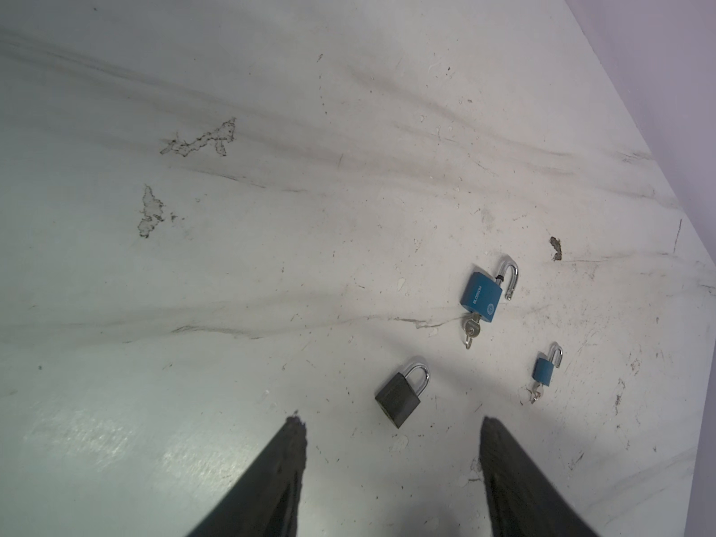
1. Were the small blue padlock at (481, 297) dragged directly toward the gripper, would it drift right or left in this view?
Left.
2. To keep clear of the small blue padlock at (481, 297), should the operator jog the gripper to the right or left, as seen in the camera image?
Left.
